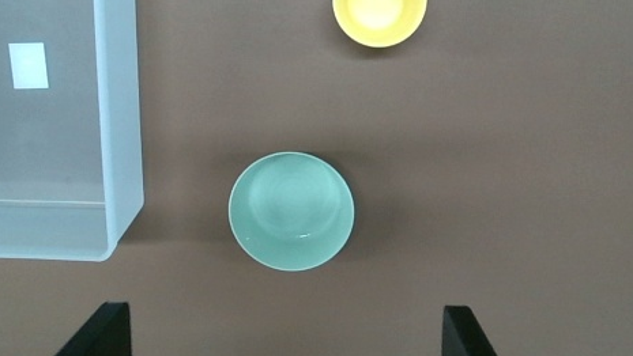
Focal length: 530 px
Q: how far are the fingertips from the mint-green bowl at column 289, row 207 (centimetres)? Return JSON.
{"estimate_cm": 38.6}
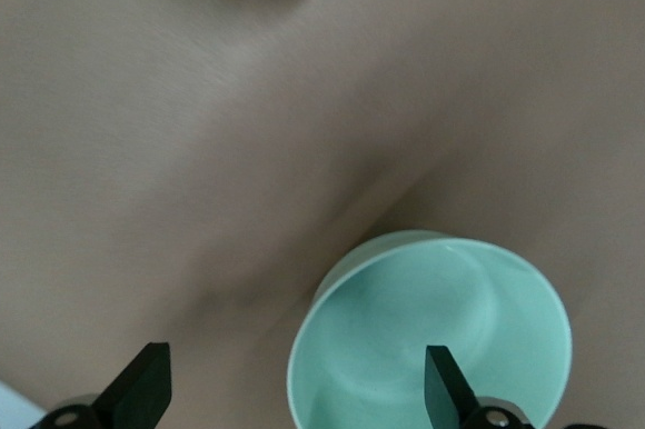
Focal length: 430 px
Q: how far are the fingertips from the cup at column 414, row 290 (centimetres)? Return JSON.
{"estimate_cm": 7.6}
